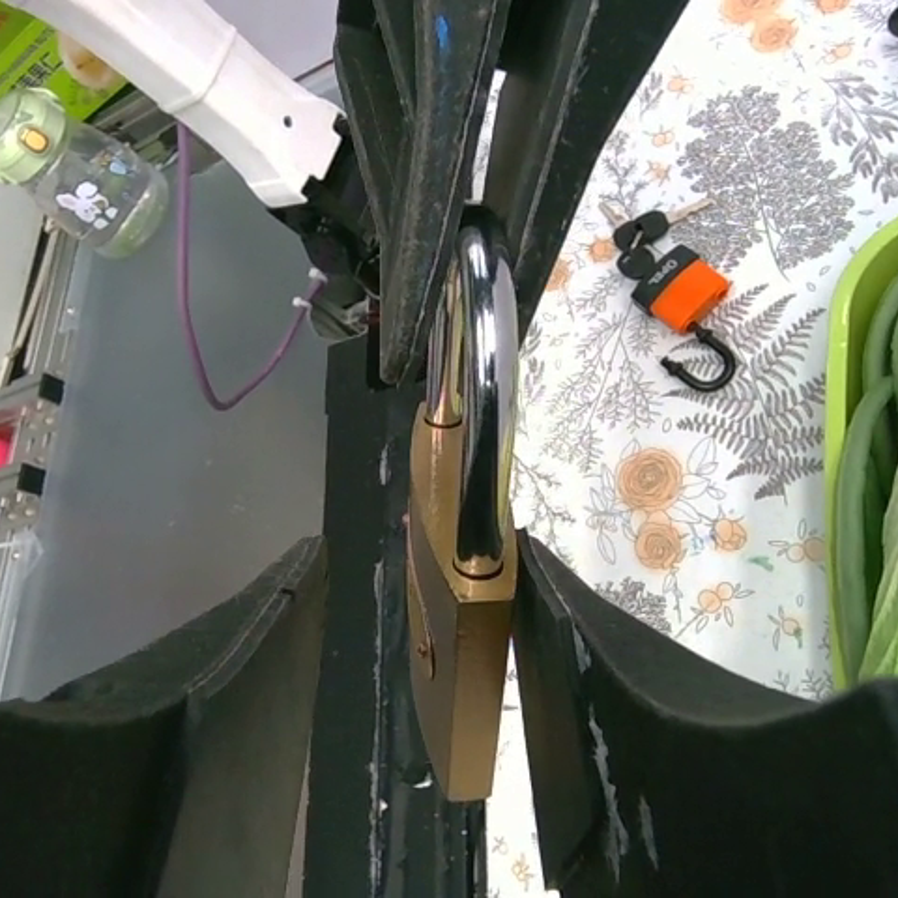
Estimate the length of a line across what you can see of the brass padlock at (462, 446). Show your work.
True size ≈ 9.9 cm
Edges: (460, 799), (464, 216)
Size in the image = √((464 - 460)² + (799 - 216)²) = 583 px
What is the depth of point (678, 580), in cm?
41.4
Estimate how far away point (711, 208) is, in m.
0.481
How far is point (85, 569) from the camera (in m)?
0.698
